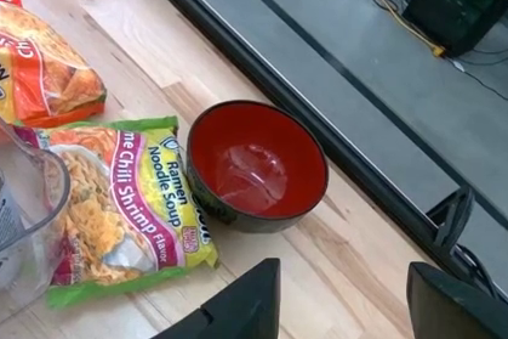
teleop here, will the red bowl fit between the pads at 240 millimetres open?
yes

distance from camera to the red bowl? A rough figure will do. Spell it out.
three hundred forty millimetres

